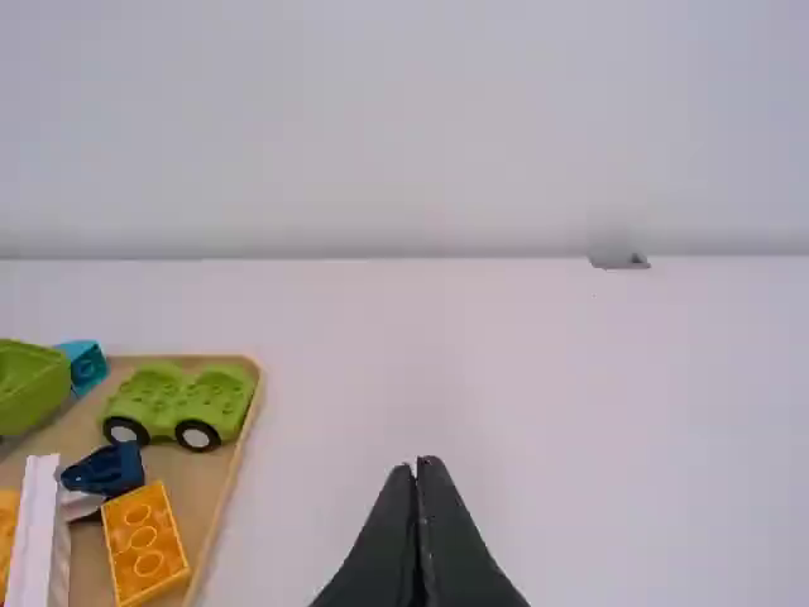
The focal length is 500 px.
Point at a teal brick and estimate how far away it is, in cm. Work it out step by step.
Location: (82, 367)
Edge pixels: (77, 341), (92, 388)
Apparent size = sqrt((92 - 77)^2 + (388 - 341)^2) = 49 px
Physical size: about 3.8 cm
Depth = focal length * physical size / apparent size = 500 * 3.8 / 49 = 38.8 cm
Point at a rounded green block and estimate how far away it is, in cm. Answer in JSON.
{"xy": [32, 385], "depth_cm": 31.9}
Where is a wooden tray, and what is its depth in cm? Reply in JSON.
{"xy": [190, 469], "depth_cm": 31.5}
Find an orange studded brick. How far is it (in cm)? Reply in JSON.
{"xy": [147, 544], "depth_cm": 24.9}
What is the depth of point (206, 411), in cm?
32.6
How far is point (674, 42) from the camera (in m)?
0.485
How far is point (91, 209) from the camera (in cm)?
55.5
